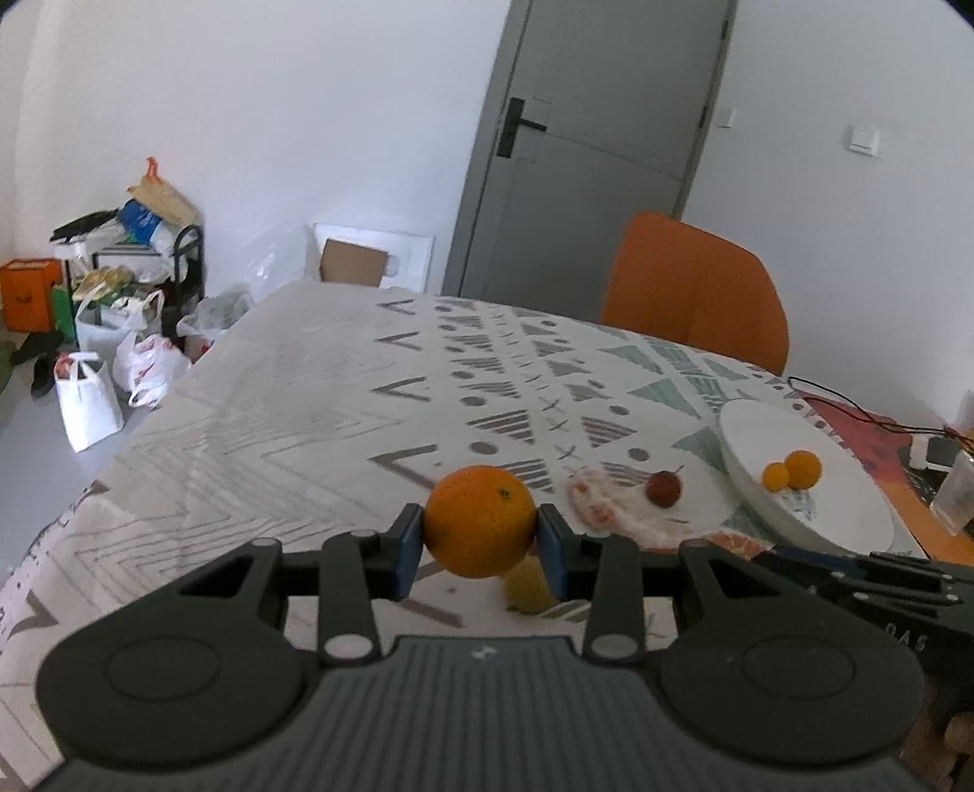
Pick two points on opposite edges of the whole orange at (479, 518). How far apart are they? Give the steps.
True size ≈ 3.5 cm
Edges: (479, 466), (479, 577)
Size in the image = 577 - 466 = 111 px
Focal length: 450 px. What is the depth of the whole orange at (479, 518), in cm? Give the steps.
Distance from the camera = focal length × true size / size in the image = 450 × 3.5 / 111 = 14.2 cm
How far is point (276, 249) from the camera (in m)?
1.389
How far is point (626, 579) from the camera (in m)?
0.080
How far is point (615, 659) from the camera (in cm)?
5.7
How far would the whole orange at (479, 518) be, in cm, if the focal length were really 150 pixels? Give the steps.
Distance from the camera = focal length × true size / size in the image = 150 × 3.5 / 111 = 4.7 cm
